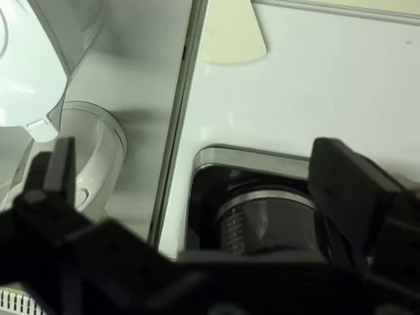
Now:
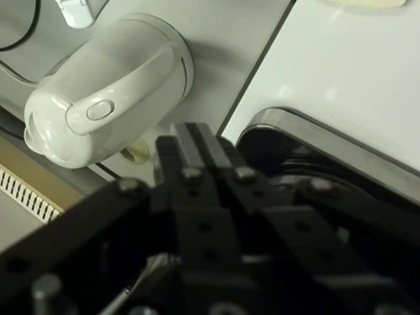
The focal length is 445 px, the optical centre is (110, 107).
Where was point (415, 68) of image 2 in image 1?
[288, 91]
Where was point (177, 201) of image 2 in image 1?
on the gripper
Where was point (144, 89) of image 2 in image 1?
[106, 168]
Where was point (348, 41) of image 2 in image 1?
[240, 85]
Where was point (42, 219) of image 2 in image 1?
[35, 313]
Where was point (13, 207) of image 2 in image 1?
[4, 314]
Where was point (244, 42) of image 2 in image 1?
[157, 100]
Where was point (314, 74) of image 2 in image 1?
[225, 114]
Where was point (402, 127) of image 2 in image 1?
[296, 132]
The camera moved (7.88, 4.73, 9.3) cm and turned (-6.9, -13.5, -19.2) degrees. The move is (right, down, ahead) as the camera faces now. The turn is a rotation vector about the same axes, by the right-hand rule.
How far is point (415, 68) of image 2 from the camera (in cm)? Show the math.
Match in image 1: (288, 91)
Lens distortion: small
With the camera's turn undone = (288, 91) rotated by (6.9, 13.5, 19.2) degrees = (428, 119)
Disparity in y = 119 - 68 = 51 px
Pixels from centre = 119 - 107 = 12 px
Depth = (focal length * move down - pixels from centre * move ahead) / disparity = (445 * 4.73 - 12 * 9.3) / 51 = (2104.85 - 111.6) / 51 = 1993.25 / 51 = 39.1 cm
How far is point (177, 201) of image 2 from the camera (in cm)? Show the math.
Match in image 1: it moves with the camera, so can't triangulate
Depth: about 11.4 cm
